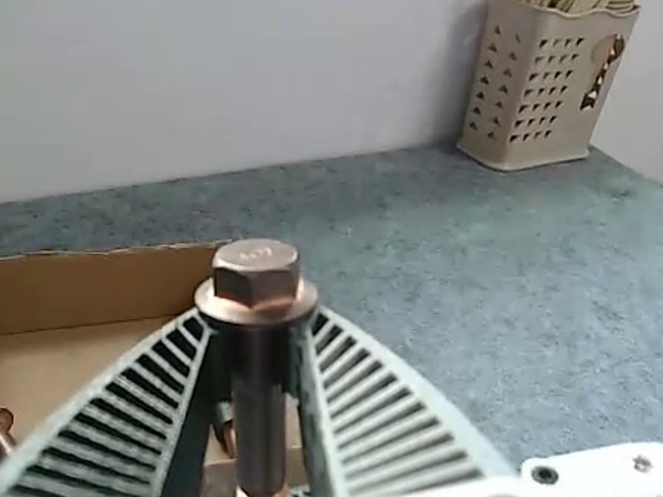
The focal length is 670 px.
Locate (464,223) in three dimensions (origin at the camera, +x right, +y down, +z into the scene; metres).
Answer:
(0.112, -0.022, 0.571)

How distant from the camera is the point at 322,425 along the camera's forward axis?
0.098 meters

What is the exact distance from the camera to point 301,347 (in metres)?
0.110

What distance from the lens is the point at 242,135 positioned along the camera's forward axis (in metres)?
0.569

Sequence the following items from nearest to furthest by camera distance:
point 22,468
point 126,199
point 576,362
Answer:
1. point 22,468
2. point 576,362
3. point 126,199

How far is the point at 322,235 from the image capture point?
51.6 cm

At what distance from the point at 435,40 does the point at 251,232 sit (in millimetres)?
279

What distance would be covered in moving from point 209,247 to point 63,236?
13.5 cm

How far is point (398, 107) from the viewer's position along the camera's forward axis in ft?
2.153

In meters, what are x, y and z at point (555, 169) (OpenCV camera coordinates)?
(0.229, -0.081, 0.704)

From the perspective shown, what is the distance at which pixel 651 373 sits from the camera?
1.441 feet

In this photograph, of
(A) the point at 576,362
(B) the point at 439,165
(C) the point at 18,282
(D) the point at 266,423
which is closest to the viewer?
(D) the point at 266,423

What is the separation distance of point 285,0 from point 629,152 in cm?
58.9

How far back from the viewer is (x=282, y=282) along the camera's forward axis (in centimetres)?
10.8

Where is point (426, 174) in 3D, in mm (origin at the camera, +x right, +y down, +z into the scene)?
(90, -71, 645)

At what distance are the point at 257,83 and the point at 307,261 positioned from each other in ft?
0.554

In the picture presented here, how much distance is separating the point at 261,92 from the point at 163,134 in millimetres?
92

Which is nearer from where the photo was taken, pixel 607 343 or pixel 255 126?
pixel 607 343

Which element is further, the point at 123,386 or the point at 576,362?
the point at 576,362

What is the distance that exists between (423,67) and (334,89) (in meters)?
0.102

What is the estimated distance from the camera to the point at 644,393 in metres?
0.421

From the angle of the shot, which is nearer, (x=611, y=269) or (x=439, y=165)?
(x=611, y=269)

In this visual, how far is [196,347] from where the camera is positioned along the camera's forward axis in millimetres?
112
